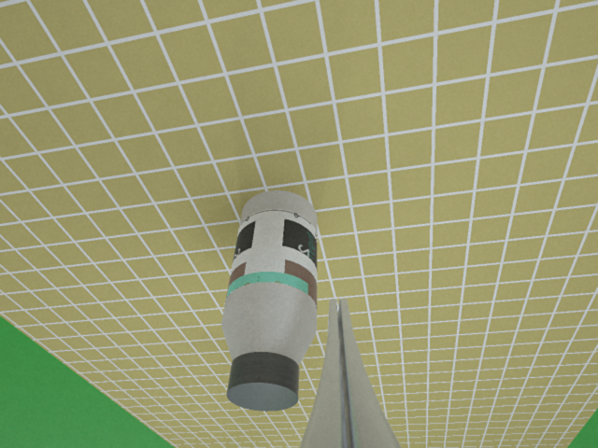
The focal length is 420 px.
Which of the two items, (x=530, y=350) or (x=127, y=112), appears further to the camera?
(x=530, y=350)

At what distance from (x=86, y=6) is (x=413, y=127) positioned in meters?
0.15

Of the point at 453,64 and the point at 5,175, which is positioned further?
the point at 5,175

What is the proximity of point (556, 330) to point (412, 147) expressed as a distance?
0.22 meters

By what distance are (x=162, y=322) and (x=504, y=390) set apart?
331mm

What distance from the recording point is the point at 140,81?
0.613 feet

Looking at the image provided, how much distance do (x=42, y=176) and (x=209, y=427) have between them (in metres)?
0.40

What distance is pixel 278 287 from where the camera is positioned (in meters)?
0.18

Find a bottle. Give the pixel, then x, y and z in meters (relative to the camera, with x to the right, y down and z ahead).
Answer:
(271, 301), at (-0.012, 0.033, 0.180)

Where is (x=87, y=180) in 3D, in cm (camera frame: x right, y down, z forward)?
(-11.7, -2.4, 23.0)

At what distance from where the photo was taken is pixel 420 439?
20.36 inches

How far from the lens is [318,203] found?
0.24 metres

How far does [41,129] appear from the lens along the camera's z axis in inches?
8.15

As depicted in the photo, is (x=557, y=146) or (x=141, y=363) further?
(x=141, y=363)

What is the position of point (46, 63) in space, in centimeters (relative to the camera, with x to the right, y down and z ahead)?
(-11.1, -7.1, 18.2)

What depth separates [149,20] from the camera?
168 mm

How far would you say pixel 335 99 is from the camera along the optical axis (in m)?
0.19

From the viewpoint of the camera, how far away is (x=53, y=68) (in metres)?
0.18
